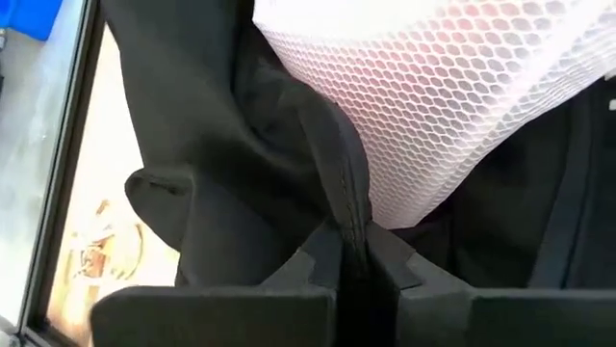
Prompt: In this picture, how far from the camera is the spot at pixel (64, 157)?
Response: About 15.9 in from the camera.

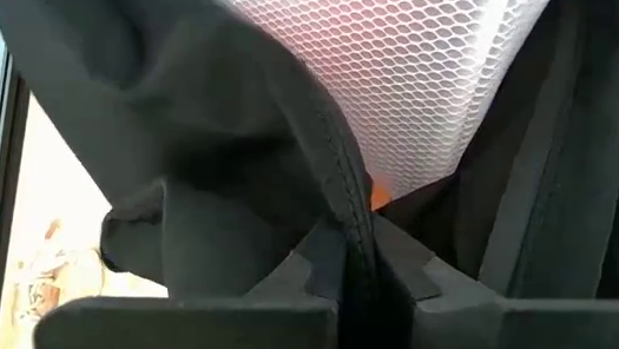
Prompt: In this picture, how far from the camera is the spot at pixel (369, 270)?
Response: About 3.1 in from the camera.

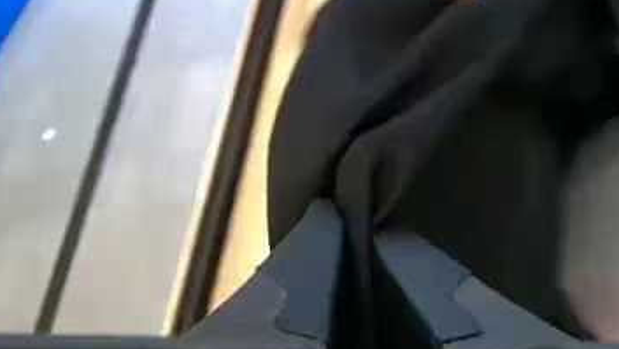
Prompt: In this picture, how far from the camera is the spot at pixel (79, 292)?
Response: About 63.5 in from the camera.

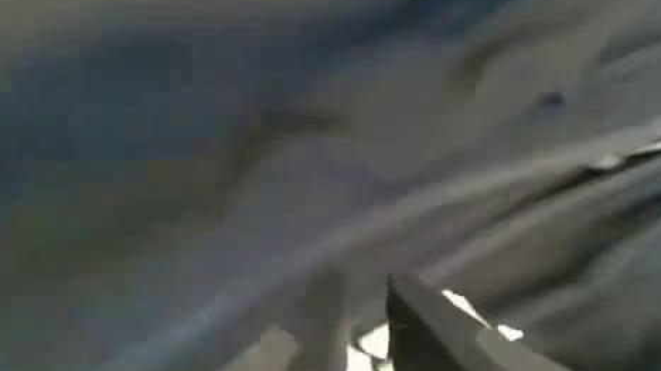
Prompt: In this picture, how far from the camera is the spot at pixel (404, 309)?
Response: About 3.3 in from the camera.

